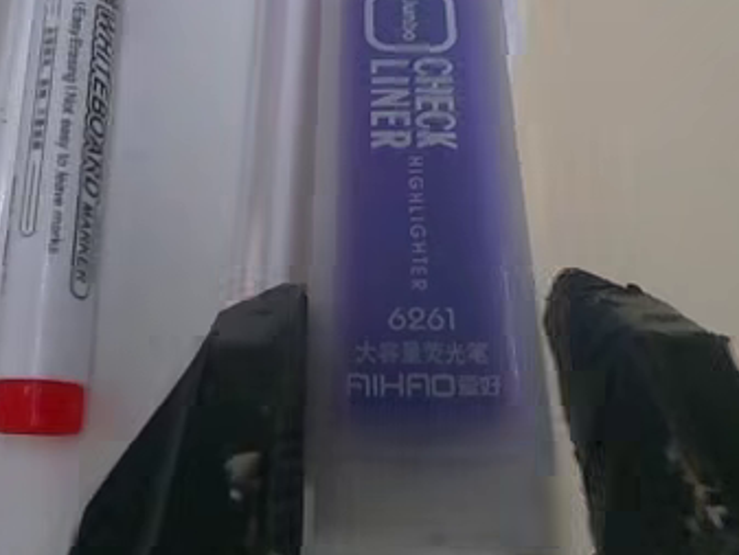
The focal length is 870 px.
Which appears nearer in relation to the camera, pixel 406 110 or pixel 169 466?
pixel 169 466

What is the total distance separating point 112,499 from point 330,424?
27mm

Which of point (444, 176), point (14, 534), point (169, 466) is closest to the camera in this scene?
point (169, 466)

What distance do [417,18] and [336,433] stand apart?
0.050 m

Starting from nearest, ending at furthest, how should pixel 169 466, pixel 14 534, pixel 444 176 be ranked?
pixel 169 466
pixel 444 176
pixel 14 534

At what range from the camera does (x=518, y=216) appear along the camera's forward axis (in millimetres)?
96

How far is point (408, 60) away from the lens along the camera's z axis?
101 millimetres

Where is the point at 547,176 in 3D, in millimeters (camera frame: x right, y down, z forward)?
(29, -16, 140)

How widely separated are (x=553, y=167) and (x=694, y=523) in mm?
82

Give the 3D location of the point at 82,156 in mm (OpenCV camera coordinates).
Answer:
(-44, -19, 132)

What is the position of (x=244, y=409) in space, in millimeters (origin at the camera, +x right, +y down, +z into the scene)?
(-11, 12, 79)

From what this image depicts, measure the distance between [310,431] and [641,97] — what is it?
8.7 centimetres

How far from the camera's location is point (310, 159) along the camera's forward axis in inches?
5.35

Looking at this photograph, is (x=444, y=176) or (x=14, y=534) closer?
(x=444, y=176)

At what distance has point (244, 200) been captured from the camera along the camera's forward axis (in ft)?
0.449

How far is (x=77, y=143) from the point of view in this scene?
0.132m

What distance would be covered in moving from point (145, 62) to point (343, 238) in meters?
0.067

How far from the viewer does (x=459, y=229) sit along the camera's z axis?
96 millimetres

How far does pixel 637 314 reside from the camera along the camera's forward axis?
0.088 meters

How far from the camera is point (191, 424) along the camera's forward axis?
7.7 cm

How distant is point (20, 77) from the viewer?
143mm

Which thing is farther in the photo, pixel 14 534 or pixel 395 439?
pixel 14 534

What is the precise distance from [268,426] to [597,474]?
0.035 m
